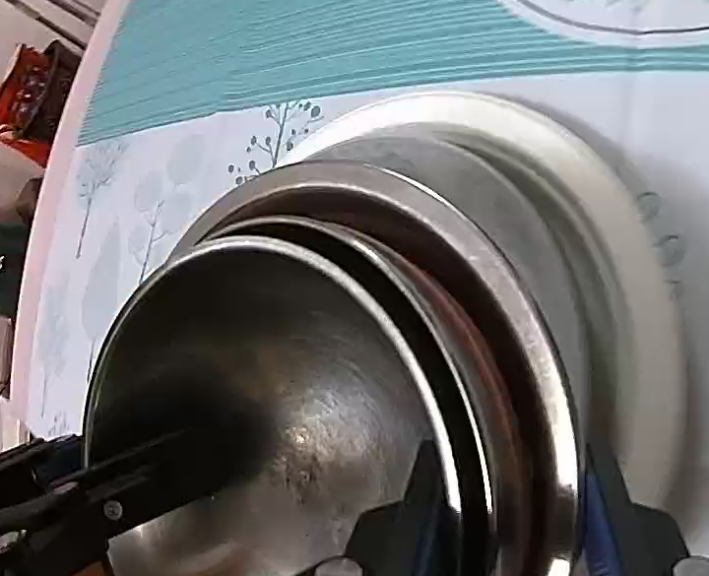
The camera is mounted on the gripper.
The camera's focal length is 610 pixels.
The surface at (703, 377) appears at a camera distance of 16 cm.
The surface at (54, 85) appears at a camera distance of 127 cm.
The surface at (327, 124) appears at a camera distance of 29 cm.
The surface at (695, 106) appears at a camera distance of 18 cm.
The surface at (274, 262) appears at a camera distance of 13 cm.
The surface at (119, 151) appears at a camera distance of 44 cm.
